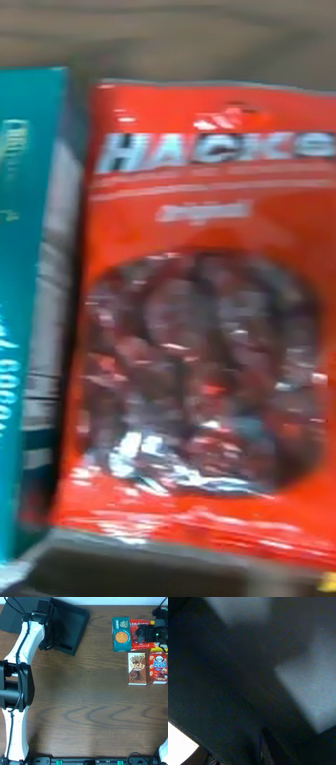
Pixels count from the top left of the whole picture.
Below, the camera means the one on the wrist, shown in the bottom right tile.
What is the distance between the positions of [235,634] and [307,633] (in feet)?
0.164

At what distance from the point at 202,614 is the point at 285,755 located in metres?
0.096

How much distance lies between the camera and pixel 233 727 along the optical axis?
0.279 feet

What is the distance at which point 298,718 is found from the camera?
0.425 ft

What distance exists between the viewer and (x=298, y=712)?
0.419ft

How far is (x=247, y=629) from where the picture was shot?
0.104 metres

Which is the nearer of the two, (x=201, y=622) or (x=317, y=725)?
(x=201, y=622)

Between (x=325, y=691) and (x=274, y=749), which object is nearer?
(x=274, y=749)

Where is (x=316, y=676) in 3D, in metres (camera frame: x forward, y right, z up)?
(0.119, 0.048, 0.004)

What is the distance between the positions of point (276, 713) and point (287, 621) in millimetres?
71

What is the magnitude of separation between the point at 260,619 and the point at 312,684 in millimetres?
63

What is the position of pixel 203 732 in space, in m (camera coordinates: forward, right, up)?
(0.066, -0.022, -0.023)

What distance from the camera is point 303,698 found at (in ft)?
0.407

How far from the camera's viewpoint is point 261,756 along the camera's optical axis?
8.3 cm

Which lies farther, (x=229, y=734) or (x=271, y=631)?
(x=271, y=631)

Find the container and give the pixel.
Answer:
(205, 690)

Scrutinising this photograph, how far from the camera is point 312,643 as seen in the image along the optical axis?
11.0 centimetres

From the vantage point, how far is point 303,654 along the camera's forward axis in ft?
0.369
